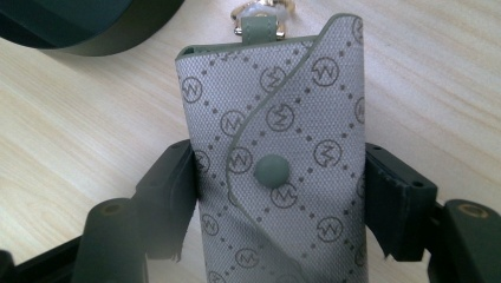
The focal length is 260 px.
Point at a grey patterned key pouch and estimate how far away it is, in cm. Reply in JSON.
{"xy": [273, 93], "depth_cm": 7.4}
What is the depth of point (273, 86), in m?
0.074
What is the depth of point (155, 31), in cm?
14.0
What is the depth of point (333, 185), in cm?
7.7
